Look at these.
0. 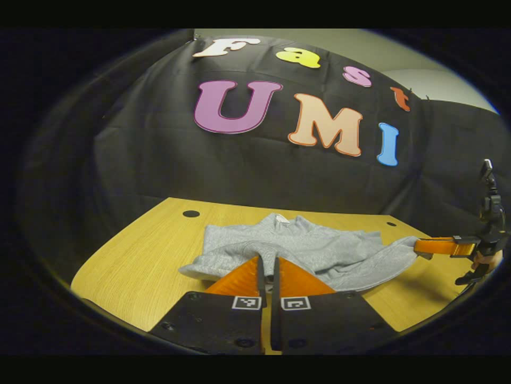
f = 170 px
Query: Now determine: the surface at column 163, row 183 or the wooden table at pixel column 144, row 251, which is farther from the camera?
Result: the surface at column 163, row 183
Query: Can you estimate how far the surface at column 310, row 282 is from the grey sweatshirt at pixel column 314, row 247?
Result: 32.0 cm
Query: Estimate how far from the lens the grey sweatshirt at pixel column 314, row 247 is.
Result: 37.6 cm
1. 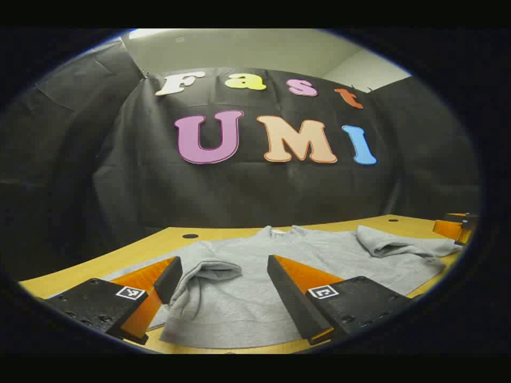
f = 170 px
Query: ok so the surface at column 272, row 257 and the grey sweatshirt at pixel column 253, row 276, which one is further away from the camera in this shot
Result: the grey sweatshirt at pixel column 253, row 276
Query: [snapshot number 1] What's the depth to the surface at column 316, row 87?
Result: 76.1 cm
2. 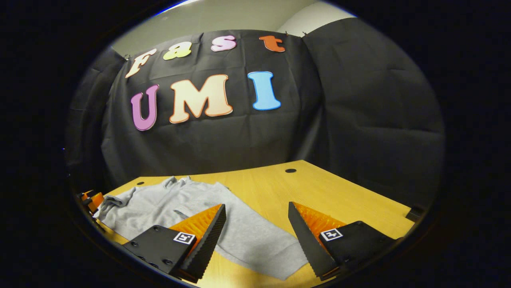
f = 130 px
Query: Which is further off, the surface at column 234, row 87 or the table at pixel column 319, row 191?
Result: the surface at column 234, row 87
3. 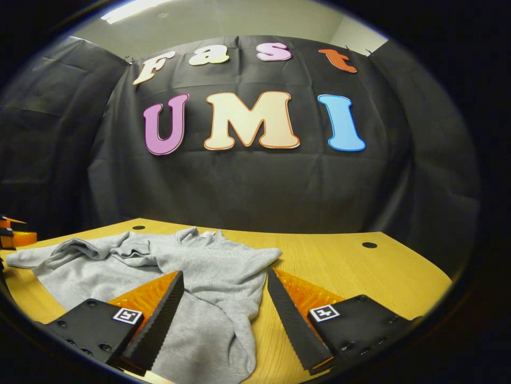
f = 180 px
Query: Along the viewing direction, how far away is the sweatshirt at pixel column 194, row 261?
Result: 30.1 cm
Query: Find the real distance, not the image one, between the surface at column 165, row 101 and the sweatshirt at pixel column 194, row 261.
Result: 84.2 cm
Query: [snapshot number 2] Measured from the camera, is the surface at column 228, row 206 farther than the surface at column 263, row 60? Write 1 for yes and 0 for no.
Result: 0
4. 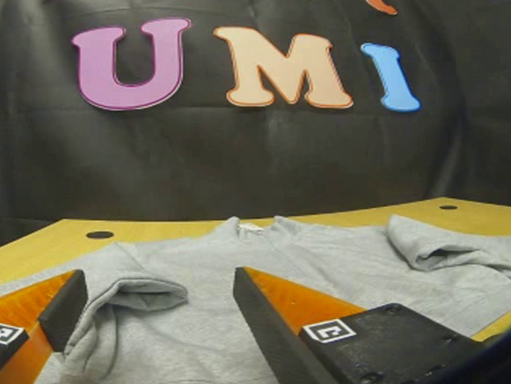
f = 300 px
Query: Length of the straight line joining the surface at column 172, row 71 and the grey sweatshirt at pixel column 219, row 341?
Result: 62.1 cm
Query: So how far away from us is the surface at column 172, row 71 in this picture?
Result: 59.8 cm
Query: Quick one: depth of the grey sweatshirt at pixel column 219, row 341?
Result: 18.5 cm
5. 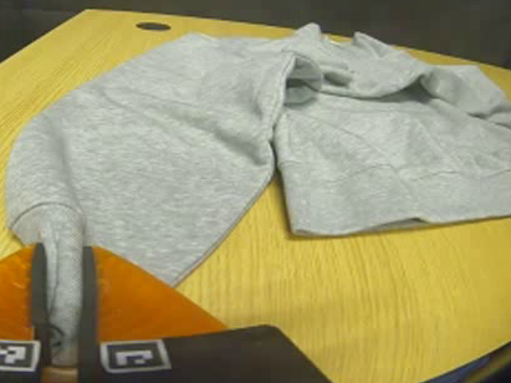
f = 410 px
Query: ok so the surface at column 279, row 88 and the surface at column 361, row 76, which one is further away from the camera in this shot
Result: the surface at column 361, row 76
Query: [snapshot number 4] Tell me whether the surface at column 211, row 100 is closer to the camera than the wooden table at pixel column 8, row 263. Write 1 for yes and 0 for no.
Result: 0
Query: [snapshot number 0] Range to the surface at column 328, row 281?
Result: 24.4 cm
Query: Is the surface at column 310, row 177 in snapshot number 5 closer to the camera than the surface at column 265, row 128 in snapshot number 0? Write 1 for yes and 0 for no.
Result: 1
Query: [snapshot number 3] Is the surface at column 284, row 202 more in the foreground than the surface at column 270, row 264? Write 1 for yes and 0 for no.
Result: 0
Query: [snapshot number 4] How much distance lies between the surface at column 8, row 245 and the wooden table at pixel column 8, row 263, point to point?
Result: 10.4 cm
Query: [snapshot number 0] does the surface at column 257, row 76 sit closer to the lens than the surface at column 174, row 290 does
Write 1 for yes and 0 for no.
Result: 0
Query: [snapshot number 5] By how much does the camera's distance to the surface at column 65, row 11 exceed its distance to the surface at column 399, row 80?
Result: 18.6 cm
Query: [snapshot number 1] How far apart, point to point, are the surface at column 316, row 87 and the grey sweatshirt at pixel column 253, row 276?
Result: 105.0 cm
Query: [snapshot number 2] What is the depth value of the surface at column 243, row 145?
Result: 71.4 cm
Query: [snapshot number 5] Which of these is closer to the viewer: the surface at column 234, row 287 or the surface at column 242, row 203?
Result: the surface at column 234, row 287
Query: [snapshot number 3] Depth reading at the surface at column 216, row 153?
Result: 66.2 cm
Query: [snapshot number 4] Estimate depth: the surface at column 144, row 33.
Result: 57.0 cm
